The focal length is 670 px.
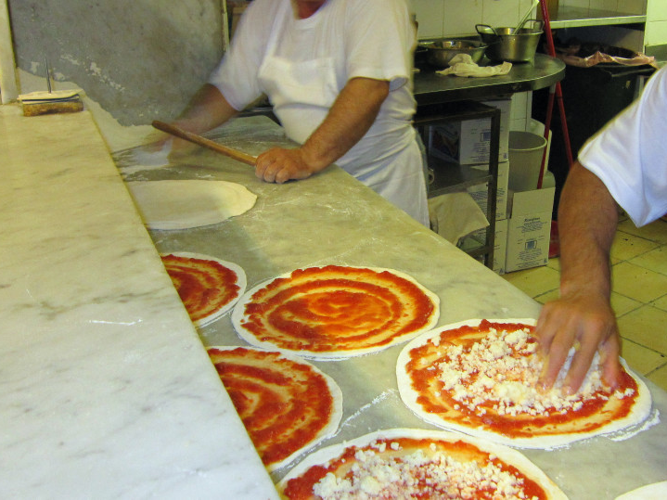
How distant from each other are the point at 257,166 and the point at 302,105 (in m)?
0.42

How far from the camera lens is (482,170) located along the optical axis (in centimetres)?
359

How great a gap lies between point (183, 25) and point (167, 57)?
0.14 meters

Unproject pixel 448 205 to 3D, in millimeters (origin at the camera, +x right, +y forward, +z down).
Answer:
(608, 3475, -235)

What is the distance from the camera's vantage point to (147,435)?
624 mm

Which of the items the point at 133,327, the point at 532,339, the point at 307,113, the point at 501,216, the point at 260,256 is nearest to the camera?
the point at 133,327

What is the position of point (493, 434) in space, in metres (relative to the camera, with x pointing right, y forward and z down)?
(0.24, 1.00, 0.28)

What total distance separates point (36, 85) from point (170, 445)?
2.23 m

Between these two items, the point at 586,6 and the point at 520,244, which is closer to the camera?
the point at 520,244

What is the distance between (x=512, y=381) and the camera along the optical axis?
111cm

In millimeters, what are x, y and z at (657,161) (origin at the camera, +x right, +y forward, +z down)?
(717, 1422, -196)

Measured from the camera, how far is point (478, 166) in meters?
3.63

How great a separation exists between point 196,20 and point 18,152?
53.4 inches

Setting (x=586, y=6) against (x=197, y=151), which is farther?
(x=586, y=6)

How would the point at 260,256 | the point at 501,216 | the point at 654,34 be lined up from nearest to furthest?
the point at 260,256, the point at 501,216, the point at 654,34

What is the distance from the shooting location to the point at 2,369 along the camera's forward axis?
73 centimetres

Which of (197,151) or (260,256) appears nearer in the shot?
(260,256)

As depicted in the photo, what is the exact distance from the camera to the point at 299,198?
6.55ft

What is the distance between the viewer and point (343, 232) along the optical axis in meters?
1.75

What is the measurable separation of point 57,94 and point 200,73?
79 centimetres

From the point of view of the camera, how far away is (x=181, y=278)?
156 cm

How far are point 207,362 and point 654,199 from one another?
119 centimetres

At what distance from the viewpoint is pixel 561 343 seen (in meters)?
1.11
